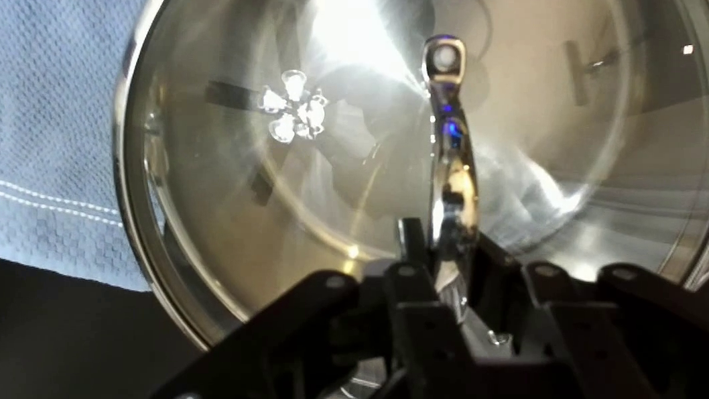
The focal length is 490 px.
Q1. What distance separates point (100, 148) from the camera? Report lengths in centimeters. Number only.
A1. 32.6

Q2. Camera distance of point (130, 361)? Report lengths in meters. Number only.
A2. 0.403

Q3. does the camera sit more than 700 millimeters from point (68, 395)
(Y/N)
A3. N

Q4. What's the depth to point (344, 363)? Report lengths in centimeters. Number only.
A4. 12.4

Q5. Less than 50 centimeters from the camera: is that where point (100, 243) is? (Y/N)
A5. Y

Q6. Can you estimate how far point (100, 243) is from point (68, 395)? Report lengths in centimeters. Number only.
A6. 16.8

